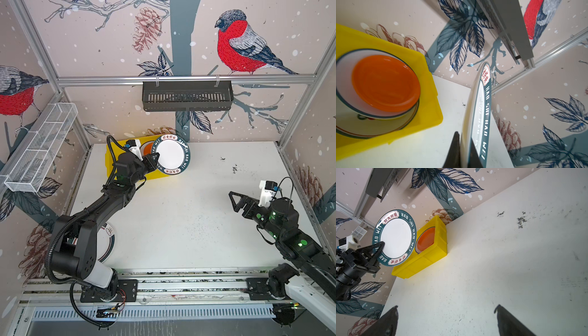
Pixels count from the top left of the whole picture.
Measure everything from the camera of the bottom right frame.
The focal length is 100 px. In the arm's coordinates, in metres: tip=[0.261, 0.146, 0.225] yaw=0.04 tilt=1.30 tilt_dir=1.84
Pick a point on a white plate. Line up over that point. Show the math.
White plate: pixel (396, 238)
Spot straight below the gripper: (509, 334)
Error right in the picture ≈ -0.201 m
Error up in the picture ≈ 0.242 m
Picture right, in the arm's axes = (cos(yaw), sin(yaw)) = (cos(0.04), sin(0.04)) = (0.999, 0.040)
Picture up, in the arm's axes = (-sin(yaw), cos(yaw)) = (-0.040, 0.999)
Move = error right × picture right + error up × picture up = -0.201 × (0.999, 0.040) + 0.242 × (-0.040, 0.999) = (-0.210, 0.234) m
New position = tip + move = (0.261, 0.146) + (-0.210, 0.234) = (0.051, 0.380) m
Distance to move = √((-0.210)² + 0.234²) = 0.314 m
Lined up to begin with (within 0.02 m)? 0.314 ≥ 0.02, so no
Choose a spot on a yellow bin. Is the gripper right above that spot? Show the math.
Yellow bin: pixel (428, 259)
Spot straight below the gripper: (509, 334)
Error right in the picture ≈ -0.248 m
Error up in the picture ≈ 0.297 m
Picture right, in the arm's axes = (cos(yaw), sin(yaw)) = (cos(0.04), sin(0.04)) = (0.999, 0.040)
Picture up, in the arm's axes = (-sin(yaw), cos(yaw)) = (-0.040, 0.999)
Move = error right × picture right + error up × picture up = -0.248 × (0.999, 0.040) + 0.297 × (-0.040, 0.999) = (-0.260, 0.287) m
New position = tip + move = (0.261, 0.146) + (-0.260, 0.287) = (0.001, 0.433) m
Distance to move = √((-0.260)² + 0.287²) = 0.387 m
Lined up (within 0.02 m)? 0.387 ≥ 0.02, so no
